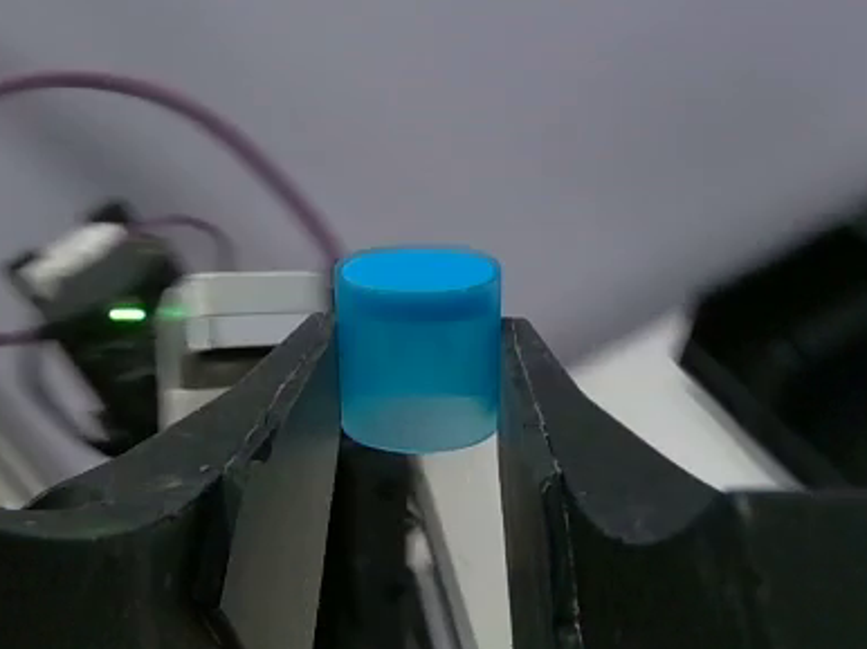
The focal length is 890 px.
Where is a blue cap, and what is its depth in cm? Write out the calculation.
Position in the image: (416, 308)
Opposite edges: (417, 248), (417, 452)
Size in the image = 452 - 248 = 204 px
Actual size ≈ 3.1 cm
Depth = focal length * actual size / size in the image = 890 * 3.1 / 204 = 13.5 cm
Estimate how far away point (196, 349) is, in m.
0.24
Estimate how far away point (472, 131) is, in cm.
78.6
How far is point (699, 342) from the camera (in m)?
0.73
